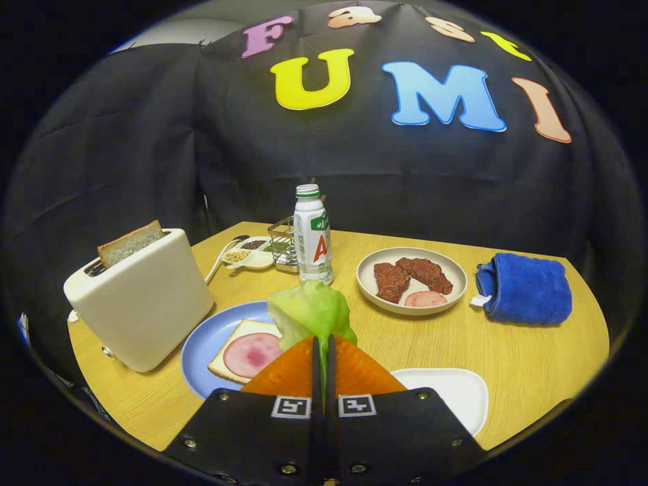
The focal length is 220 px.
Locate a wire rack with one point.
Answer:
[284, 244]

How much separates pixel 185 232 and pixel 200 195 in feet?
0.66

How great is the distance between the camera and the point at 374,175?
0.59m

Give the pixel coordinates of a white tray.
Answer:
(457, 398)

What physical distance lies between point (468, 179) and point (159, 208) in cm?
109.1

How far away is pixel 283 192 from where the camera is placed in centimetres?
71.6

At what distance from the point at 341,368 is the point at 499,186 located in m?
0.67

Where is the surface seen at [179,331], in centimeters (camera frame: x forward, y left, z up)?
(24.1, 21.4, -15.0)

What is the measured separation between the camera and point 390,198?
604 mm

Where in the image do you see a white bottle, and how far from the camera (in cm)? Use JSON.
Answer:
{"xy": [312, 236], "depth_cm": 35.1}

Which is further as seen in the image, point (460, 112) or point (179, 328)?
point (460, 112)

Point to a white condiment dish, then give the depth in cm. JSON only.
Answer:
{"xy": [248, 255], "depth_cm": 49.6}

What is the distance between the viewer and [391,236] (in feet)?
2.14

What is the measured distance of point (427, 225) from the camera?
59.4 centimetres

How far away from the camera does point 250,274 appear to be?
454 mm

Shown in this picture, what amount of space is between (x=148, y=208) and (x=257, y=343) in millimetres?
791

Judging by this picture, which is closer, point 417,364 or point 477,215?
point 417,364

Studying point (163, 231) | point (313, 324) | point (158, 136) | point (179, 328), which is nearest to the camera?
point (313, 324)

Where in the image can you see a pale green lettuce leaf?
(311, 312)

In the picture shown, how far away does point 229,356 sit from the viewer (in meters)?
0.21

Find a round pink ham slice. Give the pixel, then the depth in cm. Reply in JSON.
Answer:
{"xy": [252, 354], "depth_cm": 21.8}

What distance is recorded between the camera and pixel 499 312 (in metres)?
0.23

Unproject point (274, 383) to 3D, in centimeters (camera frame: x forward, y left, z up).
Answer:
(7.7, 2.2, -7.3)
